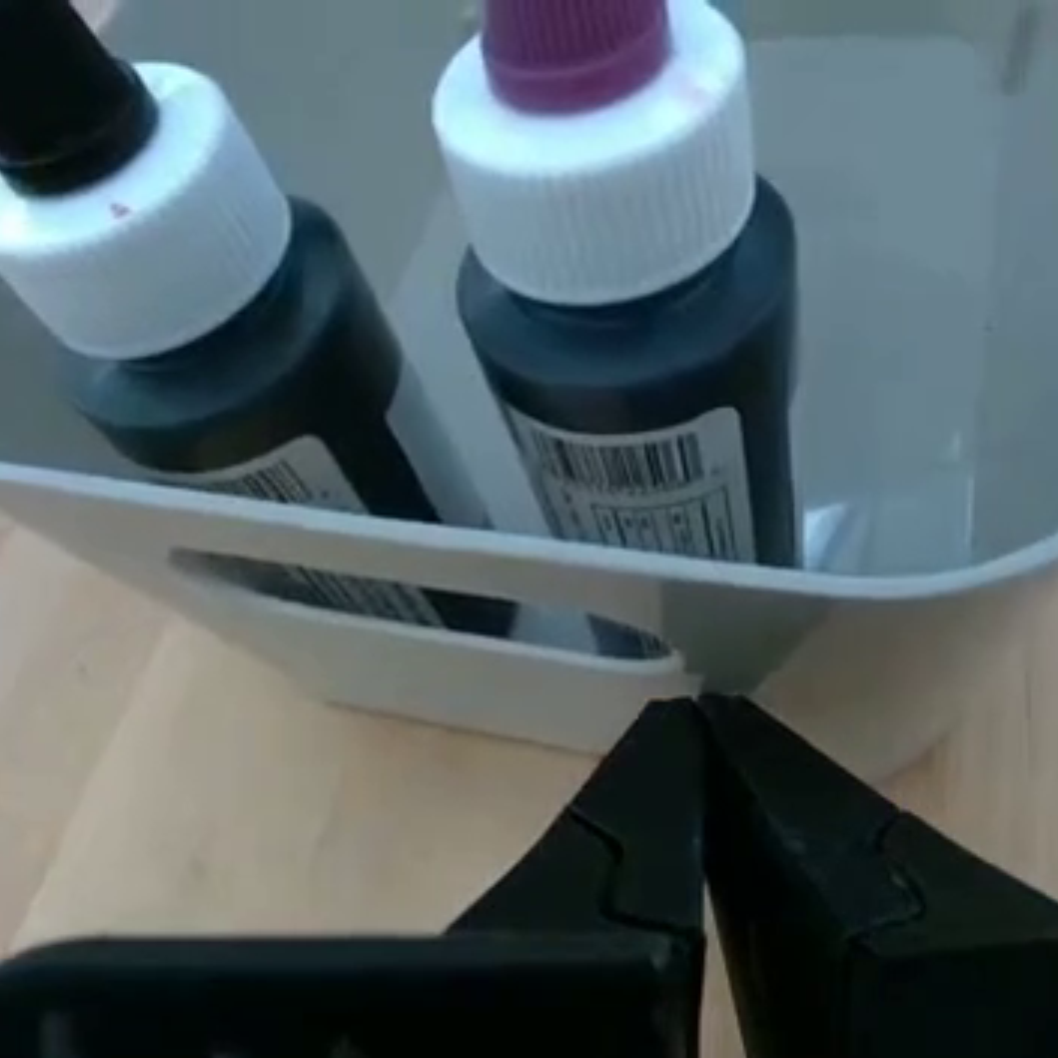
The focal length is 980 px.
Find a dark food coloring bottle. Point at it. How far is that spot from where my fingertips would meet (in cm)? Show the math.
Where the fingertips would meet: at (688, 721), depth ~ 11.0 cm
Dark food coloring bottle: at (181, 271), depth ~ 8.9 cm
Forward = object depth - fingertip depth = 8.9 - 11.0 = -2.1 cm
Right of the fingertips ~ -4.8 cm
Down from the fingertips ~ -4.5 cm
Distance = sqrt(forward**2 + right**2 + down**2) = sqrt((-2.1)**2 + (-4.8)**2 + (-4.5)**2) = 6.9 cm
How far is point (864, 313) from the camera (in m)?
0.189
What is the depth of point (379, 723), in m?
0.165
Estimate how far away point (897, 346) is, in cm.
18.3
